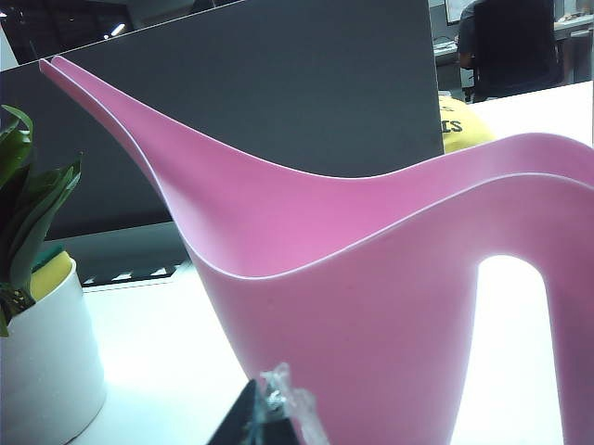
- viewer distance to the watering can at [371, 306]: 17cm
- Euclidean distance the surface at [351, 421] to the watering can at [371, 306]: 6cm
- farther target (the surface at [565, 389], the pot at [41, 371]): the pot at [41, 371]
- the surface at [133, 70] or the surface at [520, 409] in front: the surface at [520, 409]
- camera-nearest of the surface at [122, 176] and the surface at [413, 240]: the surface at [413, 240]
